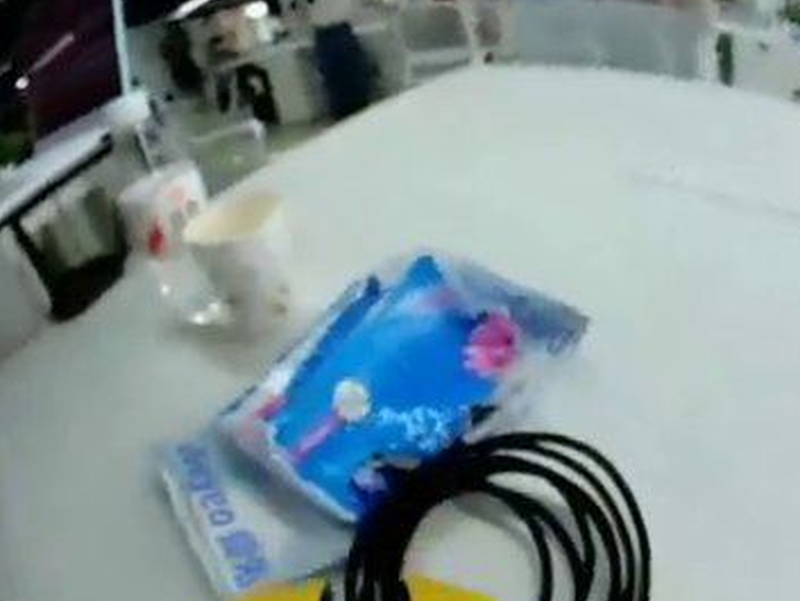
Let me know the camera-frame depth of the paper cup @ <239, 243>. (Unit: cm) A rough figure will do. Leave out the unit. 26
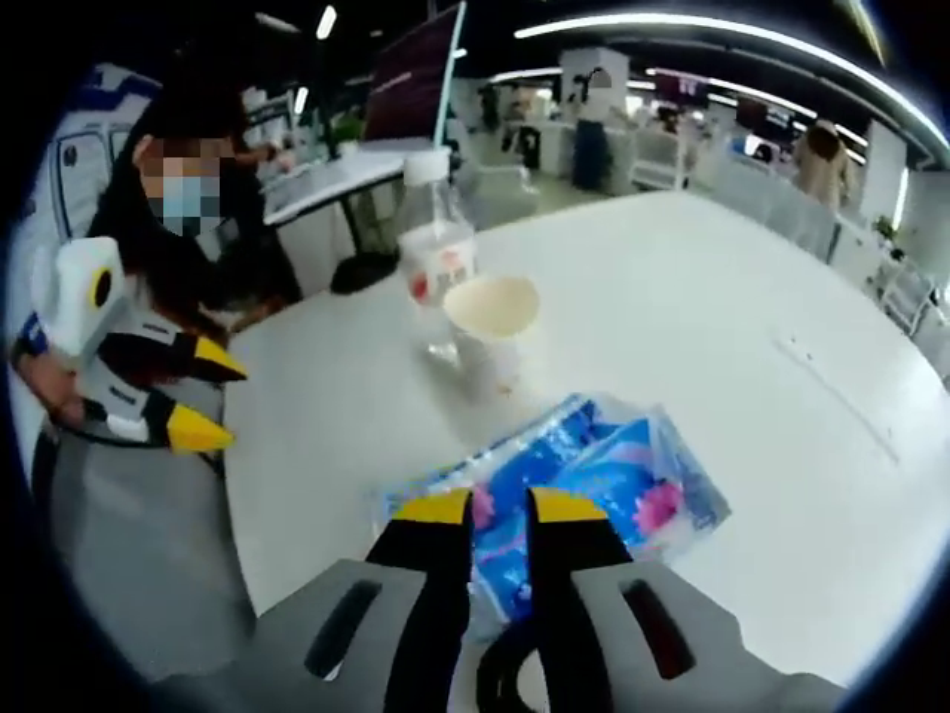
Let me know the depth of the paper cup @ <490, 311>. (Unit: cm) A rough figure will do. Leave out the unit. 21
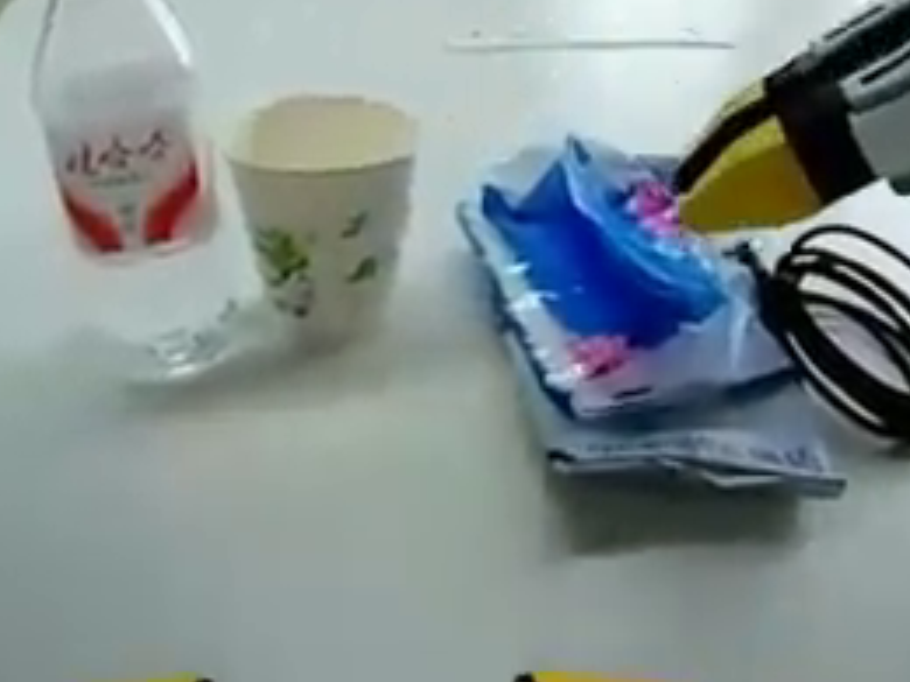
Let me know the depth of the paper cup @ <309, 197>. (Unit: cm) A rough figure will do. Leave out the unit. 24
